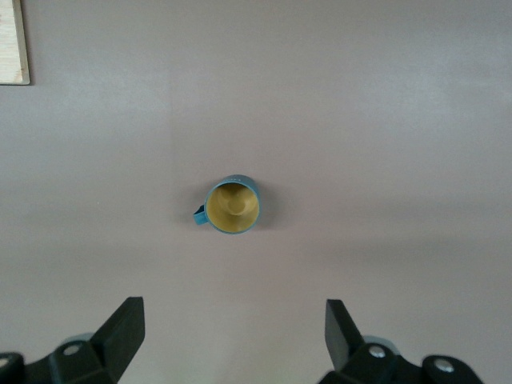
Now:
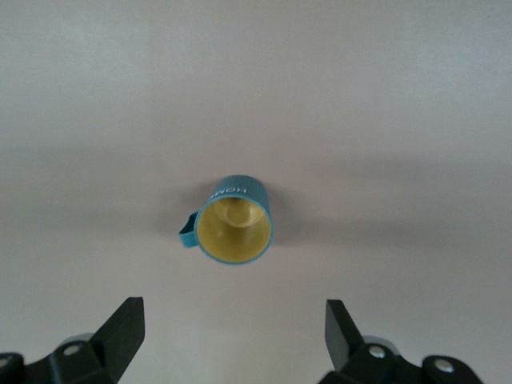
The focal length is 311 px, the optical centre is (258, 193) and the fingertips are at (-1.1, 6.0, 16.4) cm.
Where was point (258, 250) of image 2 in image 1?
[251, 223]
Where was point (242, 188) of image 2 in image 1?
[238, 178]
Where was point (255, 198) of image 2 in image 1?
[247, 184]
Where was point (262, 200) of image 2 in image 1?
[252, 188]
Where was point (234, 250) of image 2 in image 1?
[233, 226]
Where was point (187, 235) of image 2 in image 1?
[199, 214]
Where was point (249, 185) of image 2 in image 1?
[243, 179]
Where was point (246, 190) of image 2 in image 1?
[240, 179]
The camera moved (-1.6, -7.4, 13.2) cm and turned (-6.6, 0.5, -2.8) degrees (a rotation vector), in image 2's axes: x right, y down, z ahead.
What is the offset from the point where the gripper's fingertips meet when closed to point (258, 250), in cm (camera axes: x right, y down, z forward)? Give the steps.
In image 1: (251, 223)
Lens distortion: small
With the camera's turn undone = (251, 223) rotated by (6.6, -0.5, 2.8) degrees = (248, 187)
Disparity in y = 187 − 250 = -63 px
Pixels from centre = 187 − 193 = -6 px
Depth = (focal length × move down − pixels from centre × move ahead) / disparity = (311 × (-7.4) − (-6) × 13.2) / (-63) = (-2301.4 − (-79.2)) / (-63) = -2222.2 / (-63) = 35.3 cm
Right of the camera = (x − centre x) × depth / focal length = (258 − 258) × 35.3 / 311 = 0.0 cm
Down from the camera = (y − centre y) × depth / focal length = (250 − 193) × 35.3 / 311 = 6.5 cm
Offset = (right, down, depth) − fingertips = (0.0, 6.5, 35.3) − (-1.1, 6.0, 16.4) = (1.1, 0.5, 18.9) cm
Would the fingertips close on that exact spot? no
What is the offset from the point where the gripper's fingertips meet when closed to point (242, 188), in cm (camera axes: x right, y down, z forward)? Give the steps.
In image 1: (238, 178)
Lens distortion: small
With the camera's turn undone = (238, 178) rotated by (6.6, -0.5, 2.8) degrees = (237, 141)
Disparity in y = 141 − 188 = -47 px
Pixels from centre = 141 − 193 = -52 px
Depth = (focal length × move down − pixels from centre × move ahead) / disparity = (311 × (-7.4) − (-52) × 13.2) / (-47) = (-2301.4 − (-686.4)) / (-47) = -1615 / (-47) = 34.4 cm
Right of the camera = (x − centre x) × depth / focal length = (242 − 258) × 34.4 / 311 = -1.8 cm
Down from the camera = (y − centre y) × depth / focal length = (188 − 193) × 34.4 / 311 = -0.6 cm
Offset = (right, down, depth) − fingertips = (-1.8, -0.6, 34.4) − (-1.1, 6.0, 16.4) = (-0.7, -6.6, 18.0) cm
Would the fingertips close on that exact spot? no
